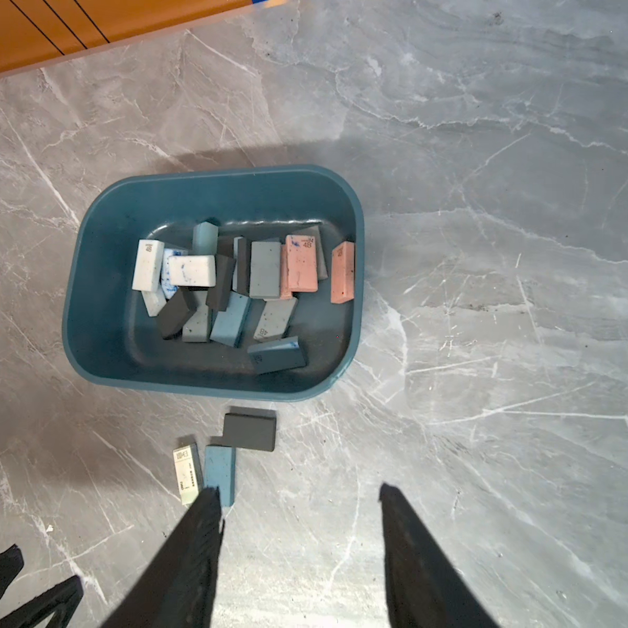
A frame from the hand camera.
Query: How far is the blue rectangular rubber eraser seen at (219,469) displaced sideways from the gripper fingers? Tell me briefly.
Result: Just about 70 millimeters left.
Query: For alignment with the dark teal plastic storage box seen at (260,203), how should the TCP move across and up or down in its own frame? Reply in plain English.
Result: 38 millimeters left and 24 millimeters up in the gripper's own frame.
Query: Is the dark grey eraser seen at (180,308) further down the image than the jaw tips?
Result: No.
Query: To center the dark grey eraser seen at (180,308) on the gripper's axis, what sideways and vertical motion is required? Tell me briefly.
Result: Move the gripper 109 millimeters left and 53 millimeters down.
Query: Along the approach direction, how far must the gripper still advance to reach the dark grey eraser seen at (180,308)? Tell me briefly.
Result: I'd say 216 millimeters.
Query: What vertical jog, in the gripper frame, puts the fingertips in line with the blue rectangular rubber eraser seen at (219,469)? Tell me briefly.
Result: It's 158 millimeters down.
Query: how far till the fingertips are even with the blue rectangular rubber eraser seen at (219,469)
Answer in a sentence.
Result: The blue rectangular rubber eraser seen at (219,469) is 145 millimeters ahead.
